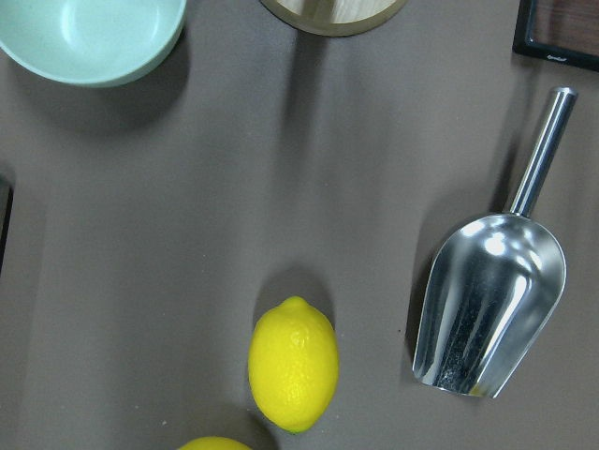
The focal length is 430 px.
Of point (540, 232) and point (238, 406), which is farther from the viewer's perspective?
point (238, 406)

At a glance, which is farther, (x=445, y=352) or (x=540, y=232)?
(x=445, y=352)

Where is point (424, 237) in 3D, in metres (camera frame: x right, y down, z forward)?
(0.100, 0.011, 0.351)

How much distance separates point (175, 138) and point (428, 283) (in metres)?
0.22

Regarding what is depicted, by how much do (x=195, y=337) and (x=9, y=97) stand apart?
0.23 metres

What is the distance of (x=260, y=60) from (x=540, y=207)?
25.8 centimetres

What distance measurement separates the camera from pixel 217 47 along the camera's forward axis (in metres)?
0.34

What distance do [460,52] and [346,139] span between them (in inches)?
4.68

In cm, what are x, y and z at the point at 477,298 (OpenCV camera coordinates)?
(13.4, 5.7, 32.7)

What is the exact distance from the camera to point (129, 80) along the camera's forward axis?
0.30 metres

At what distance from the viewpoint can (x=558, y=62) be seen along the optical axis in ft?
1.17

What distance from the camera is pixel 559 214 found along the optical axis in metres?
0.36

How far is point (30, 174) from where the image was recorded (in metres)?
0.33

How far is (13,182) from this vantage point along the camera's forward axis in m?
0.33

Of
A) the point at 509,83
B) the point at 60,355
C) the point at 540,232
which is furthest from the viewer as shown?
the point at 509,83

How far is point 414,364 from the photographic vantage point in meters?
0.34

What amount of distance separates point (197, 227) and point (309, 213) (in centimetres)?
8.8

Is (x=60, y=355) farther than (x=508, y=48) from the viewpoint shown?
No

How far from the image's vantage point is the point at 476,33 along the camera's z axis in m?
0.36

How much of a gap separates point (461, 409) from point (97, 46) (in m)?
0.40

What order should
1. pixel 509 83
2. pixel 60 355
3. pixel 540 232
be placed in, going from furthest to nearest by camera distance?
pixel 509 83
pixel 60 355
pixel 540 232

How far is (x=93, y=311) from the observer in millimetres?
333

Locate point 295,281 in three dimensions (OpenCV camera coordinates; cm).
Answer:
(-0.4, 4.6, 34.3)
